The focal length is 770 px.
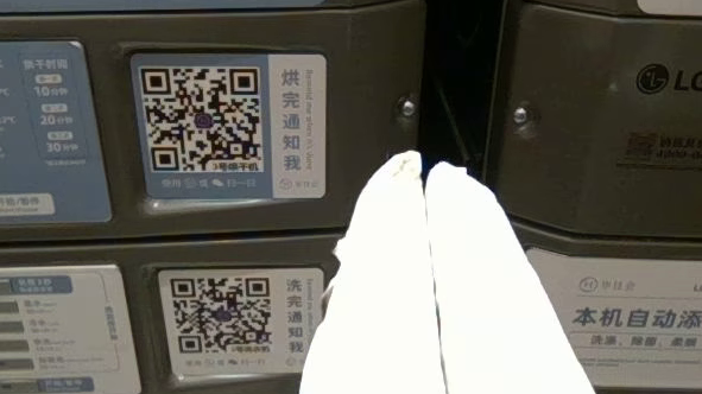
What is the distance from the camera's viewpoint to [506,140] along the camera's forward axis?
17.84 inches

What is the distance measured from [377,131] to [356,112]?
19 mm

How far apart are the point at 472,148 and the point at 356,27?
134 millimetres

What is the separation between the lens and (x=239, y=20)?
15.20 inches

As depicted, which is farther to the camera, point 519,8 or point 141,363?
point 141,363

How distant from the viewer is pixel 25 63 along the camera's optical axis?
0.38 metres

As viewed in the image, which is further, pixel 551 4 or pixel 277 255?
pixel 277 255

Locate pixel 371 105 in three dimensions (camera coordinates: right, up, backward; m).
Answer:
(0.011, 0.050, -0.423)

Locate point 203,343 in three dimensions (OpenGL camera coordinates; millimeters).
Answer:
(-94, -93, -491)

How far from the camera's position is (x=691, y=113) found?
0.41 metres

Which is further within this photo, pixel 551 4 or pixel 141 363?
pixel 141 363

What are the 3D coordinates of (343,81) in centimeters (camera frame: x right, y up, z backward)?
(-0.4, 6.1, -41.0)

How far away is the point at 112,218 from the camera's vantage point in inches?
17.04

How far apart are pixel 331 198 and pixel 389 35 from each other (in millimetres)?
97

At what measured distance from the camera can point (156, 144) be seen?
0.42 meters

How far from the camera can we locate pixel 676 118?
0.42 m

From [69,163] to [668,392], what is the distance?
406 mm

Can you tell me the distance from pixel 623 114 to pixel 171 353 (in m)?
0.31

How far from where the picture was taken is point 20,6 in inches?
14.63

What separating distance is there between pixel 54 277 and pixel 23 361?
0.229ft

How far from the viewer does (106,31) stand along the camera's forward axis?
38.1 cm
